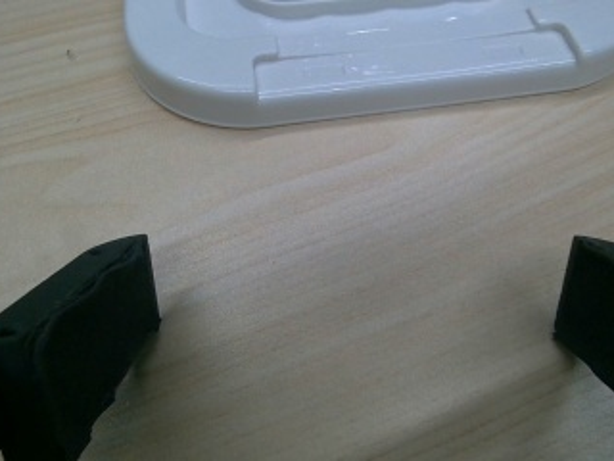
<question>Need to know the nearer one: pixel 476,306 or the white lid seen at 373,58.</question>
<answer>pixel 476,306</answer>
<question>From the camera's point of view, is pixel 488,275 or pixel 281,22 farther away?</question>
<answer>pixel 281,22</answer>
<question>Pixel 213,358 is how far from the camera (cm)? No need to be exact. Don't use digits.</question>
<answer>nine centimetres</answer>
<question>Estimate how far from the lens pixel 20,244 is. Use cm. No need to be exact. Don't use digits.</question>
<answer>eleven centimetres</answer>
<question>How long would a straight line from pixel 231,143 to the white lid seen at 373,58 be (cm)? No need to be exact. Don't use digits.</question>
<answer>five centimetres</answer>
